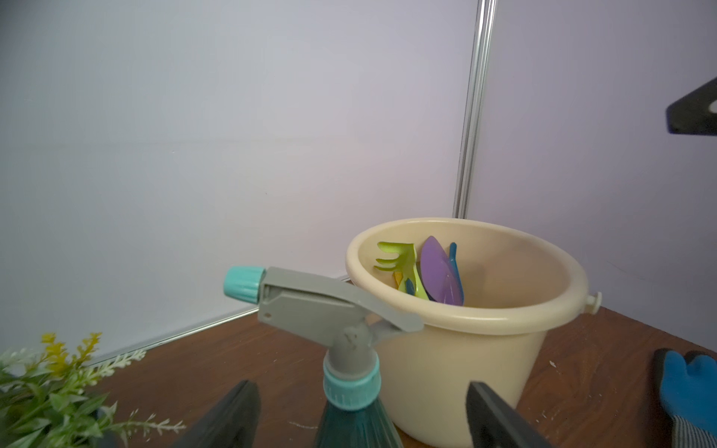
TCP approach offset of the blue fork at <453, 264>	0.219 meters
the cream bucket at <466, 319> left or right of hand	right
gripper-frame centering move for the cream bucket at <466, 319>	right by 0.072 meters / down by 0.031 meters
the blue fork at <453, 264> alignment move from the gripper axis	right by 0.125 meters / down by 0.087 meters
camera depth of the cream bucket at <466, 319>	0.168 meters
